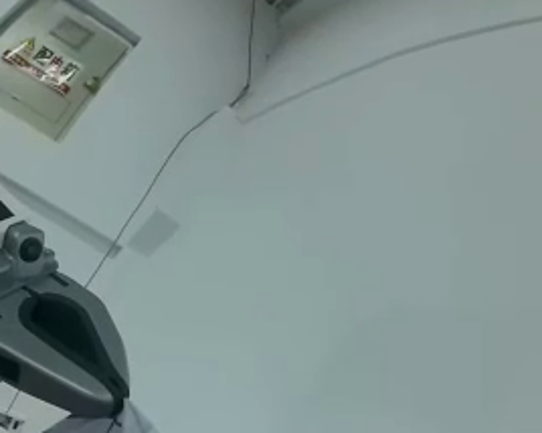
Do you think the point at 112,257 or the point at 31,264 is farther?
the point at 112,257

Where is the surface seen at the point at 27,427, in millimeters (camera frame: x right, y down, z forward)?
(-928, 770, 736)

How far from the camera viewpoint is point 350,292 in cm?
48.0

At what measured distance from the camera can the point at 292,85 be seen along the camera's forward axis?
1.206 m

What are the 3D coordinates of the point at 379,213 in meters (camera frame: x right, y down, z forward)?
(0.187, -0.010, 0.557)

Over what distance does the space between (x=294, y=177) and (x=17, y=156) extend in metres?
0.941

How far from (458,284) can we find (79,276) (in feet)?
3.803

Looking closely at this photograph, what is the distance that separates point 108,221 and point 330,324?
0.944 metres

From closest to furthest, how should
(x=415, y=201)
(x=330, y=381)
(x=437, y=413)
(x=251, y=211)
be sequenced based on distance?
(x=437, y=413) → (x=330, y=381) → (x=415, y=201) → (x=251, y=211)

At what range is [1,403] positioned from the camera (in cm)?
71.0

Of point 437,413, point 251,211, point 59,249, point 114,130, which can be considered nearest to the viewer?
point 437,413

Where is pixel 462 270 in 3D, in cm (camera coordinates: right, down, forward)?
(25.6, 5.6, 39.7)

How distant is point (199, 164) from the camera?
47.90 inches

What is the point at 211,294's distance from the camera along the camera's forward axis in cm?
69.6

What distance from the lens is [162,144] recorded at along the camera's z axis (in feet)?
4.145

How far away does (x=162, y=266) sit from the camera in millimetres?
954

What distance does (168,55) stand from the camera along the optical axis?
1.346 m

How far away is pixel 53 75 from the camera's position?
3.420 ft

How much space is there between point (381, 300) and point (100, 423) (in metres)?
0.408

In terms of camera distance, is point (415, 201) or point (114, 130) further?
point (114, 130)

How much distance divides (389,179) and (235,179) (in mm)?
529

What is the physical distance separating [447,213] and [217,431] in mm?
508

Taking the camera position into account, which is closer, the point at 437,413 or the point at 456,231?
the point at 437,413
